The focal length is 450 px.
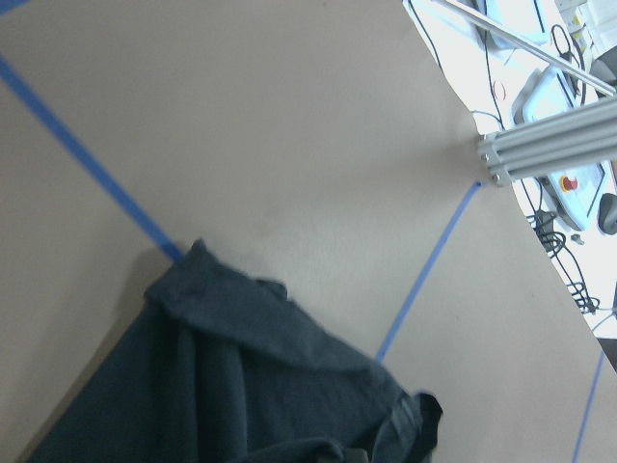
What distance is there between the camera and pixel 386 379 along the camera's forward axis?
0.332m

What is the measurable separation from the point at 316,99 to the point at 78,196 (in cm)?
21.1

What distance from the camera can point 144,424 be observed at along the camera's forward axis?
232mm

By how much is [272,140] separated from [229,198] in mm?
64

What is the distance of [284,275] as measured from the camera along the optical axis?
31.3 cm

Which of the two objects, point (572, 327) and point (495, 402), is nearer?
point (495, 402)

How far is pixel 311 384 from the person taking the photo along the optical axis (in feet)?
0.974

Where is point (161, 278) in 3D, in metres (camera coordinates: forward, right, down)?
(0.260, -0.085, 0.026)

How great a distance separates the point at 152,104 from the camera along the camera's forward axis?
11.47 inches

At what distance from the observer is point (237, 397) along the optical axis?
10.13 inches

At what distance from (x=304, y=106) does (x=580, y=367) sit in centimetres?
45.1

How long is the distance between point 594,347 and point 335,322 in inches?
17.13

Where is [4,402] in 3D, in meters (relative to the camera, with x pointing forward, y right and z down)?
(0.204, -0.140, 0.077)

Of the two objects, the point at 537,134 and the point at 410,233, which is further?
the point at 537,134

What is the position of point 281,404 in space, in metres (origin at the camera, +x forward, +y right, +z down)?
(0.280, -0.017, 0.106)

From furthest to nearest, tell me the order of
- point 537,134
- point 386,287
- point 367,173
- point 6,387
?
point 537,134, point 367,173, point 386,287, point 6,387

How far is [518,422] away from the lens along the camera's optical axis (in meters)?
0.421

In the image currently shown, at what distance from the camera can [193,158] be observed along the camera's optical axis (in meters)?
0.298

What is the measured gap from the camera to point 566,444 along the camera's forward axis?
0.464 meters

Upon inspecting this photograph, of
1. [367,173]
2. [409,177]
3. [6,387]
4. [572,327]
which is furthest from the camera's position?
[572,327]

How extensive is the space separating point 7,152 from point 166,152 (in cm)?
8.6

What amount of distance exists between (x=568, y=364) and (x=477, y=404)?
0.194m

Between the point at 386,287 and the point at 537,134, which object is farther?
the point at 537,134
